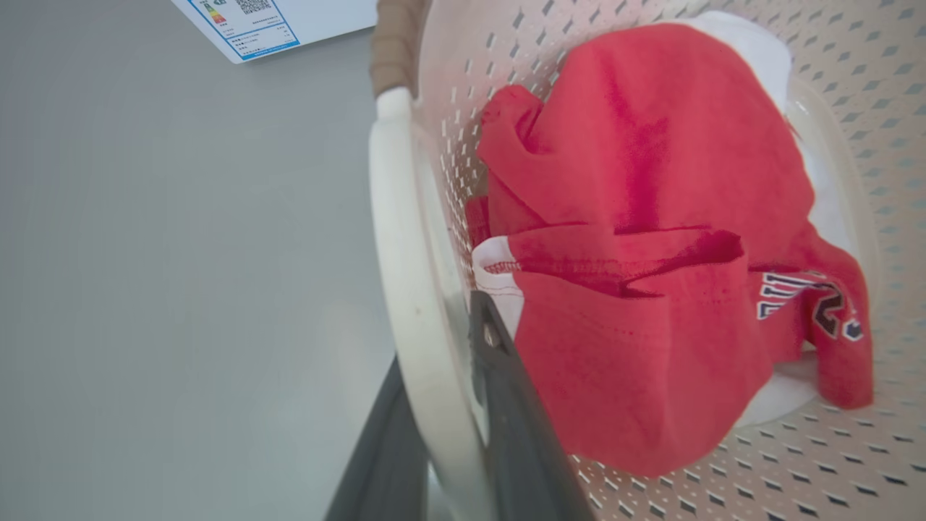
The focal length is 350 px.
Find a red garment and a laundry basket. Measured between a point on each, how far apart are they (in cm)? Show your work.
Red garment: pixel (683, 277), depth ≈ 13.0 cm
Laundry basket: pixel (827, 464), depth ≈ 14.2 cm
Gap in the image plane ≈ 11.5 cm
Depth gap = 14.2 - 13.0 = 1.2 cm
Total distance = sqrt(gap in the image plane^2 + depth gap^2) = sqrt(11.5^2 + 1.2^2) = 11.6 cm
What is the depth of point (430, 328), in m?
0.065
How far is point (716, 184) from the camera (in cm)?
14.7
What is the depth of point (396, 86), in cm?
7.8
